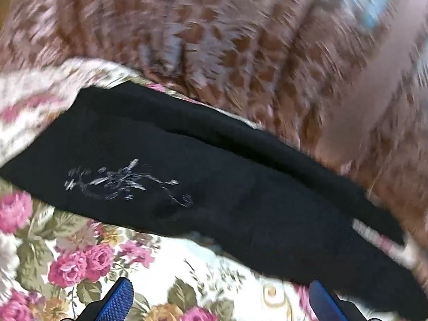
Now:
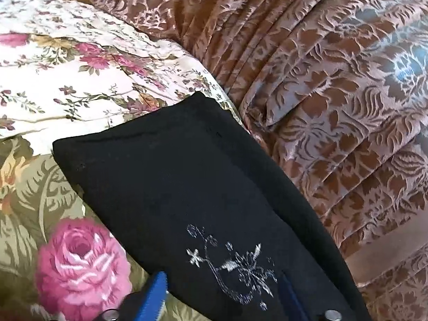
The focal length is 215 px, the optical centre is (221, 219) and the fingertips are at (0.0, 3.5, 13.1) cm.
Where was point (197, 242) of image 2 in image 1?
[74, 176]
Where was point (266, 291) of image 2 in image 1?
[135, 187]
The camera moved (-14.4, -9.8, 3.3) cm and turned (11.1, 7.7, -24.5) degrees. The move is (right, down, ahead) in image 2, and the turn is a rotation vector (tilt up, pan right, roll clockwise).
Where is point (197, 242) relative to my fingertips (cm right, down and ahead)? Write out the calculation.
Same point in image 1: (74, 176)
Lens distortion: too large to triangulate
Estimated depth ~ 15.2 cm
Right of the camera = (x - centre x) * depth / focal length = (197 - 221) * 15.2 / 215 = -1.7 cm
Down from the camera = (y - centre y) * depth / focal length = (242 - 219) * 15.2 / 215 = 1.6 cm
From the fingertips = (right, down, depth) - fingertips = (-1.7, 1.6, 15.2) - (0.0, 3.5, 13.1) = (-1.7, -1.9, 2.1) cm
If I closed now, would that point be between the fingertips? no
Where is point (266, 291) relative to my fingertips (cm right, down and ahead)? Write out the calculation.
Same point in image 1: (135, 187)
Lens distortion: small
With the camera's turn undone = (135, 187) rotated by (-11.1, -7.7, 24.5) degrees = (117, 187)
Parallax in x = 117 - 266 = -149 px
Pixels from centre = 117 - 221 = -104 px
Depth = (focal length * move right - pixels from centre * move ahead) / parallax = (215 * (-14.4) - (-104) * 3.3) / (-149) = (-3096 - (-343.2)) / (-149) = -2752.8 / (-149) = 18.5 cm
Right of the camera ~ 4.1 cm
Down from the camera ~ 6.6 cm
From the fingertips = (right, down, depth) - fingertips = (4.1, 6.6, 18.5) - (0.0, 3.5, 13.1) = (4.1, 3.1, 5.4) cm
If I closed now, would that point be between the fingertips? no
